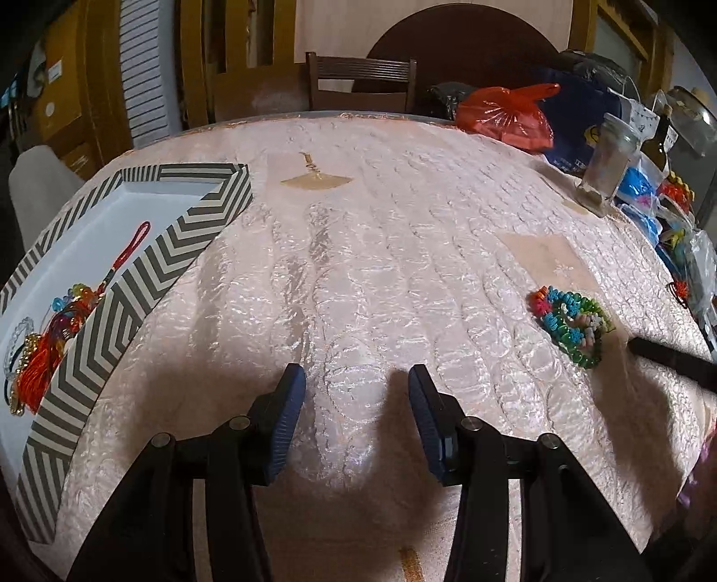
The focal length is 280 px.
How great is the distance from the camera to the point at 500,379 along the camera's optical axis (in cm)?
12.8

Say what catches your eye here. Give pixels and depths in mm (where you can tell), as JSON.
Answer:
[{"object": "wooden chair", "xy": [360, 85], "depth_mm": 856}, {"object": "chevron-striped tray", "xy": [148, 278], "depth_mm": 127}, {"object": "glass jar", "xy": [609, 165]}, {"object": "red plastic bag", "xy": [506, 117], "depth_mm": 419}]

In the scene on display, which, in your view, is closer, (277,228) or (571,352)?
(571,352)

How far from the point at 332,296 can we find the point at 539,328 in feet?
0.444

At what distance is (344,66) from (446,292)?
91.8 centimetres

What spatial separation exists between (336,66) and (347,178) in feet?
2.480

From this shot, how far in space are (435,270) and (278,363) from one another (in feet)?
0.382

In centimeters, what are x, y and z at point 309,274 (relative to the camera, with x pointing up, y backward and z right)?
(1.6, -16.8, -3.1)

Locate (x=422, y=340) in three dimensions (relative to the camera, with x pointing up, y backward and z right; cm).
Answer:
(-2.1, -14.2, 3.4)

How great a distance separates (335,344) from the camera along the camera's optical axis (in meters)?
0.136

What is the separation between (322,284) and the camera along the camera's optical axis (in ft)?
0.533

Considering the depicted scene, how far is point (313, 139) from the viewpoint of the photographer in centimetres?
34.8

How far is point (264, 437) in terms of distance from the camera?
71mm

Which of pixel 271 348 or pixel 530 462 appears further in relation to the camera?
pixel 271 348

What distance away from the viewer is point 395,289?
0.164 metres

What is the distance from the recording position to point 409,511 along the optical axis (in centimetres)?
8.6

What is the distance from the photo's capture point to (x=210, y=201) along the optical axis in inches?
6.44

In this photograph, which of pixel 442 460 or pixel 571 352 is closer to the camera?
pixel 442 460
